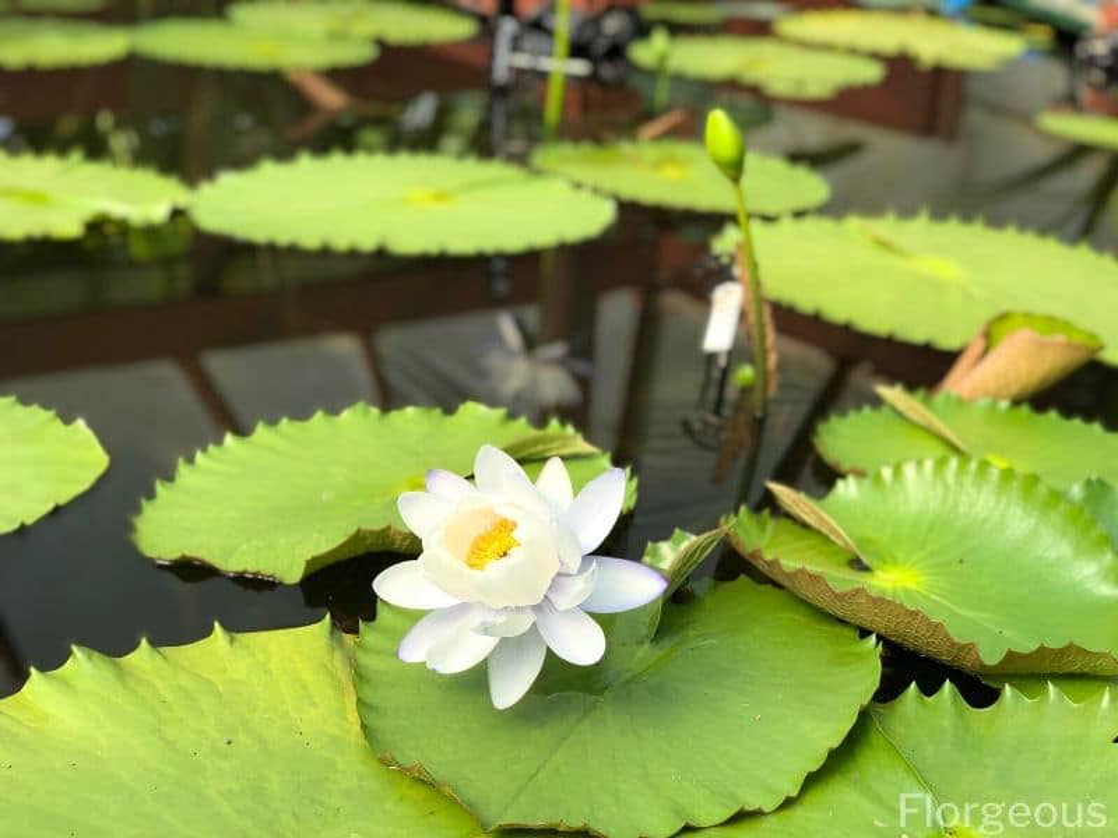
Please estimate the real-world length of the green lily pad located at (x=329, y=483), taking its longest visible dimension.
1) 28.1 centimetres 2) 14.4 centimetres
1

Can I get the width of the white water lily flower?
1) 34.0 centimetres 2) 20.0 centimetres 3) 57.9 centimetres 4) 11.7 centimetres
4

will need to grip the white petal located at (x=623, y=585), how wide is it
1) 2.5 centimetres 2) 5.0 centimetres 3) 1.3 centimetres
1

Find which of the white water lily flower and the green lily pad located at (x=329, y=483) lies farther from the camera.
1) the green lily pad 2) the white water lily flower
1

